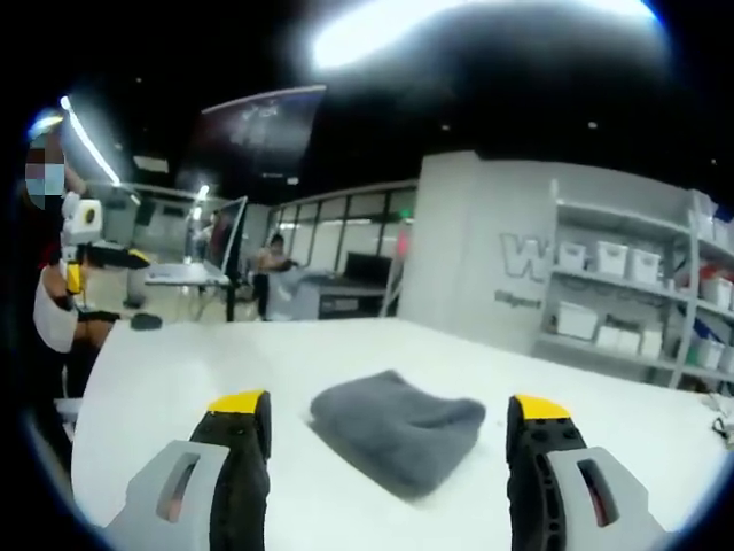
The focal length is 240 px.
Depth order question: does the spot at pixel <315, 216> come after the spot at pixel <551, 204> going away from the camera? Reply YES or NO.
Answer: YES
In this picture, how far from the camera is the spot at pixel <396, 457>? Tell me briefly.
Answer: Approximately 21 cm.
Estimate the true distance between the spot at pixel <396, 457> and the spot at pixel <351, 272>. Tell me briefly.
Answer: 357 cm
Which is nearer in depth, the spot at pixel <485, 323> or the spot at pixel <481, 454>? Tell me briefly.
Answer: Closer: the spot at pixel <481, 454>
